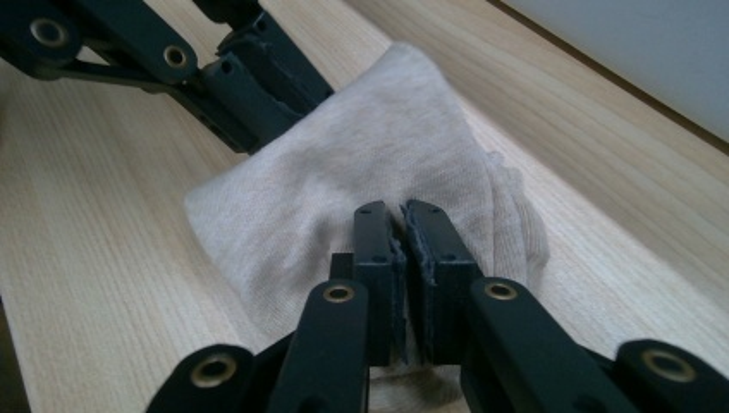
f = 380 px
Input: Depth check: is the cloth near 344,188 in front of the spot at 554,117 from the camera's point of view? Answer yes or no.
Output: Yes
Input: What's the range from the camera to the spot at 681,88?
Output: 11.9cm
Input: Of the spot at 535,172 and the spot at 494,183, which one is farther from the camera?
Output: The spot at 535,172
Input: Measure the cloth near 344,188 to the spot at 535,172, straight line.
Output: 7.2cm
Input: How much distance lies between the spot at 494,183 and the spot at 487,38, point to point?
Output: 8.9cm
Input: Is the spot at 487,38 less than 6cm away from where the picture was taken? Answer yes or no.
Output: No
